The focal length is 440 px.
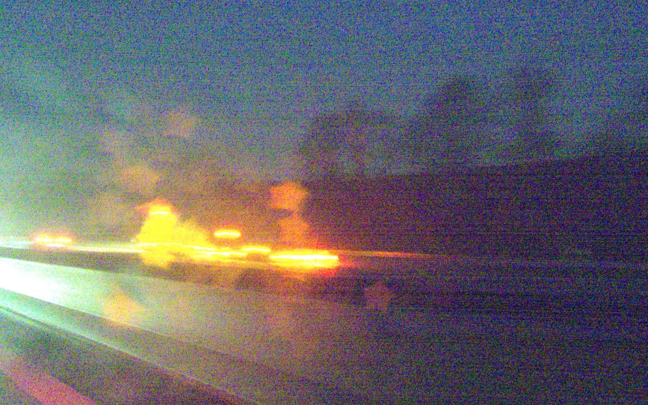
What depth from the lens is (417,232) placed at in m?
34.6

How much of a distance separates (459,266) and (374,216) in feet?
38.5

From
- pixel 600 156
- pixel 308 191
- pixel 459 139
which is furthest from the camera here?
pixel 308 191

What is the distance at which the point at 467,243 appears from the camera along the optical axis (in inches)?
1189

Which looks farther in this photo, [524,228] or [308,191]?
[308,191]

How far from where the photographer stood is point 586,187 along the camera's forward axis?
2961 centimetres

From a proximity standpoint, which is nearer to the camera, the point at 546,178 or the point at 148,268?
the point at 148,268

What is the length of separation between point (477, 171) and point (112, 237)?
55086mm

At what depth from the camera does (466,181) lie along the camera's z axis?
36.7 meters

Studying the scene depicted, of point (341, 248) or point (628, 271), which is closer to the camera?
point (628, 271)

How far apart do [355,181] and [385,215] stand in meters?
7.16

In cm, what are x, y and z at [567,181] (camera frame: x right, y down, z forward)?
(1767, -150, 3194)

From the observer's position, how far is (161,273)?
28.3 ft

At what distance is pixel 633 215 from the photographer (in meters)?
26.0

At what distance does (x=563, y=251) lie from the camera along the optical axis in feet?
84.6

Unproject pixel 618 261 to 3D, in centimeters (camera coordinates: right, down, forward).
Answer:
(1606, 314, 2384)

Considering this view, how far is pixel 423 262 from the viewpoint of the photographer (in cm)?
3020

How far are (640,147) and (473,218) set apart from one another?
10848 mm

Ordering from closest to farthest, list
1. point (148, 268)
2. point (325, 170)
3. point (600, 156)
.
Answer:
point (148, 268), point (600, 156), point (325, 170)

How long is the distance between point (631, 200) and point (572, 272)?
901 centimetres

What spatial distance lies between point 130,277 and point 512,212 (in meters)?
27.2

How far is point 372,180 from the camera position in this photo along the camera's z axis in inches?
1674

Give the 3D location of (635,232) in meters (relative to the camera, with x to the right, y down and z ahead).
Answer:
(17.89, 1.67, 25.25)
